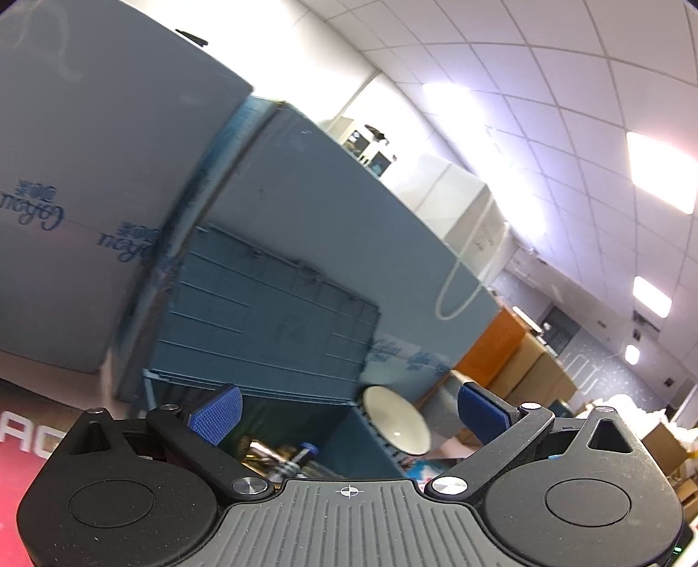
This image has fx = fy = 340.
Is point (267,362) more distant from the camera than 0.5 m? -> no
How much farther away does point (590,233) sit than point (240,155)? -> about 3.11 m
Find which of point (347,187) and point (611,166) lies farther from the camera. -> point (611,166)
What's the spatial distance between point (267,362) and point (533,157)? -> about 3.66 m
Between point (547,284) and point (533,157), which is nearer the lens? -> point (533,157)
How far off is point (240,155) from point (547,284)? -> about 6.35 m
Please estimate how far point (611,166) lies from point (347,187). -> about 2.90 m
